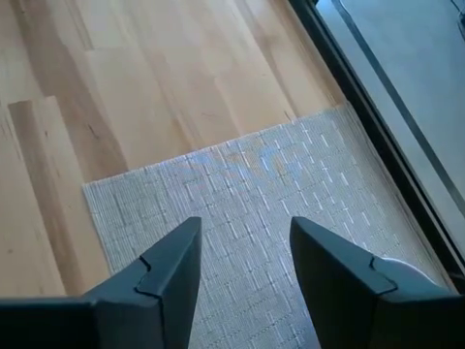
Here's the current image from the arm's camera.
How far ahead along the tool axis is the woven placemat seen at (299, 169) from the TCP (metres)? 0.265 metres
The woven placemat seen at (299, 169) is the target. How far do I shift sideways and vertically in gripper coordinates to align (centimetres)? 8.8 centimetres to the right, then 7.1 centimetres down
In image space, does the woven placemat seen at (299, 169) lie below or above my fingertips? above
